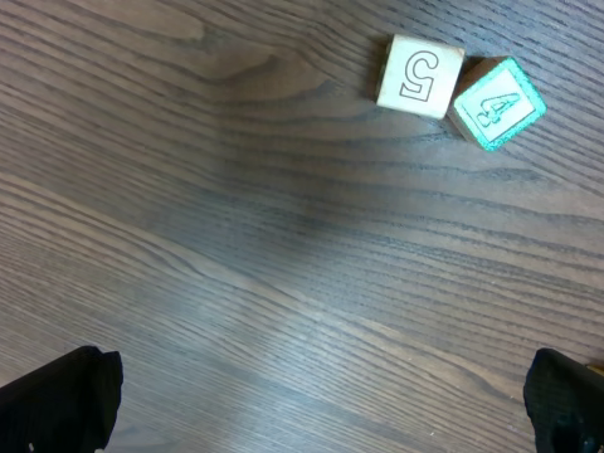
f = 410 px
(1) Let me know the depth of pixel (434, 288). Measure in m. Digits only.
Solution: 0.240
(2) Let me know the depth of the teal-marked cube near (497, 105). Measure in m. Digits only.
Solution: 0.173
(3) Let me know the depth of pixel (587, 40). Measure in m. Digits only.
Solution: 0.187
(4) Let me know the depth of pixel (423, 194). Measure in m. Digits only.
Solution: 0.222
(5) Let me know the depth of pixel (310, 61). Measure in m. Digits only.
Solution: 0.205
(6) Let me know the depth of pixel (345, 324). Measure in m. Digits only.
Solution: 0.256
